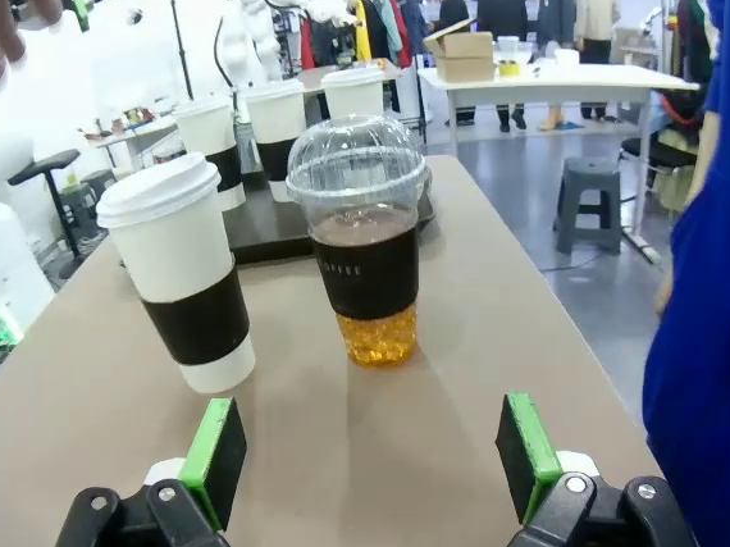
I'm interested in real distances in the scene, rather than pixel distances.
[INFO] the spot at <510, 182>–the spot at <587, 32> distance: 2.26 meters
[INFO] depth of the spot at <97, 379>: 0.37 meters
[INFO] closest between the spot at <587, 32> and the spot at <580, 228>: the spot at <580, 228>
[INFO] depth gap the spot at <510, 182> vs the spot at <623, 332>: 1.44 meters
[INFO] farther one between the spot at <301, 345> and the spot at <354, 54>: the spot at <354, 54>
